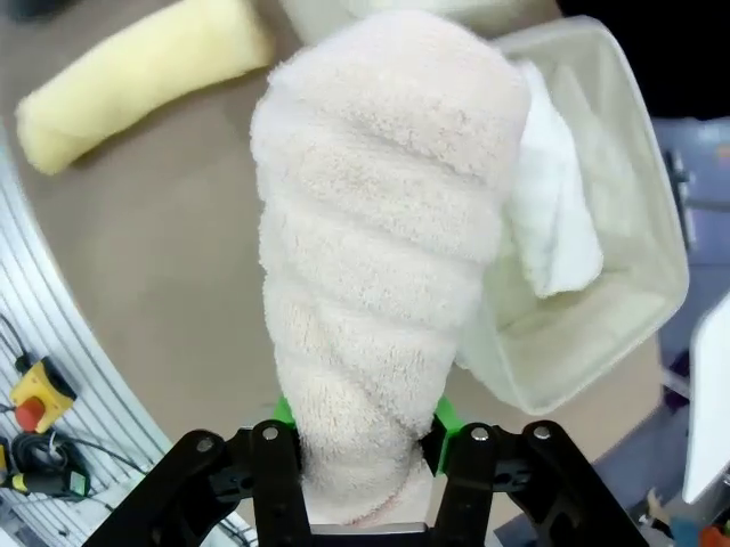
Please tell me the depth of the spot at pixel (219, 50) as seen from the camera. Use a full sentence. The spot at pixel (219, 50) has a depth from the camera of 265 mm.
Is the spot at pixel (242, 398) at a shallower depth than the spot at pixel (156, 145)? (yes/no) no
Guess how far the white towel at (553, 215) is from the lens. Use a full sentence. The camera is separated from the white towel at (553, 215) by 328 mm.
Determine the distance from the white towel at (553, 215) to the spot at pixel (326, 170). Use a full sentence. Between the white towel at (553, 215) and the spot at pixel (326, 170), the distance is 294 mm.
Tell me which of the spot at pixel (326, 170) and the spot at pixel (512, 243) sits nearer to the lens. Use a full sentence. The nearer to the camera, of the spot at pixel (326, 170) and the spot at pixel (512, 243), is the spot at pixel (326, 170).
